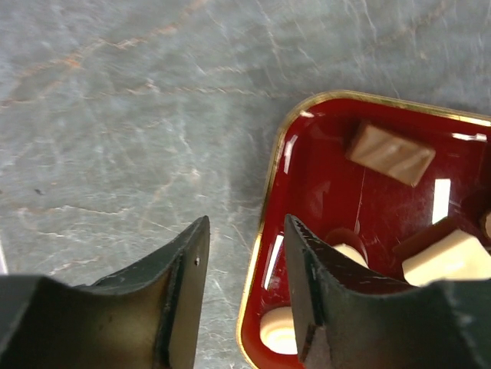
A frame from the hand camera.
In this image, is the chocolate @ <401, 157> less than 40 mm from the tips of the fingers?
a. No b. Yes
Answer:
a. No
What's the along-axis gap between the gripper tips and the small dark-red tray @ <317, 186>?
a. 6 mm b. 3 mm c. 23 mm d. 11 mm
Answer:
c. 23 mm
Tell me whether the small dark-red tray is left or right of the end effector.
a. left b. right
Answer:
b. right
